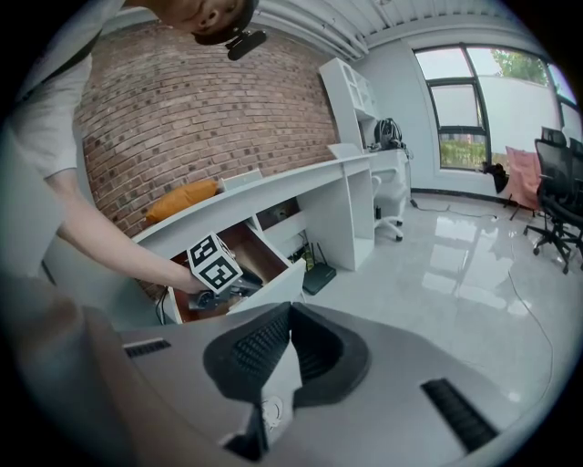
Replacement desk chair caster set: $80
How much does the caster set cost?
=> 80 dollars
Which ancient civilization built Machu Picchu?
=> The Inca
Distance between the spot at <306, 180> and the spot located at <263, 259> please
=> 34.3cm.
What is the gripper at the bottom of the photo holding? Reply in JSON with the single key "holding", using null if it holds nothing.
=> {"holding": null}
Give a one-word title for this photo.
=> Workspace
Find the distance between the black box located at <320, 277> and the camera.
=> 90.3cm.
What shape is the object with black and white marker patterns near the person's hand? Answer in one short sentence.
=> It is shaped like a cube.
